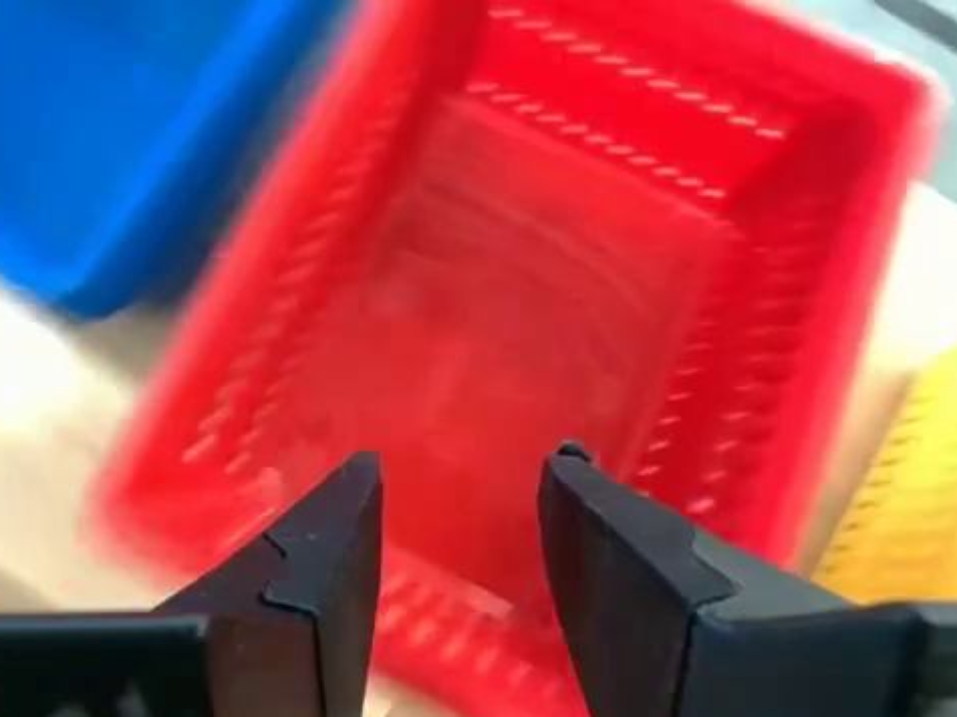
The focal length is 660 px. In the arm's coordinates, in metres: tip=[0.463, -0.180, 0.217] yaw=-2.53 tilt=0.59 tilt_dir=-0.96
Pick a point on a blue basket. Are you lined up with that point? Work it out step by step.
Blue basket: at (115, 121)
Going straight down, the gripper lands at: (426, 501)
Gap right in the image ≈ -0.159 m
Gap up in the image ≈ 0.190 m
Image right, in the arm's axes = (cos(yaw), sin(yaw)) = (cos(-2.53), sin(-2.53)) = (-0.819, -0.574)
Image up, in the arm's axes = (-sin(yaw), cos(yaw)) = (0.574, -0.819)
Move = gap right · image right + gap up · image up = -0.159 · (-0.819, -0.574) + 0.190 · (0.574, -0.819) = (0.239, -0.064) m
New position = tip + move = (0.463, -0.180) + (0.239, -0.064) = (0.702, -0.244) m
Distance to move = √(0.239² + (-0.064)²) = 0.247 m
Lined up (within 0.02 m)? 0.247 ≥ 0.02, so no
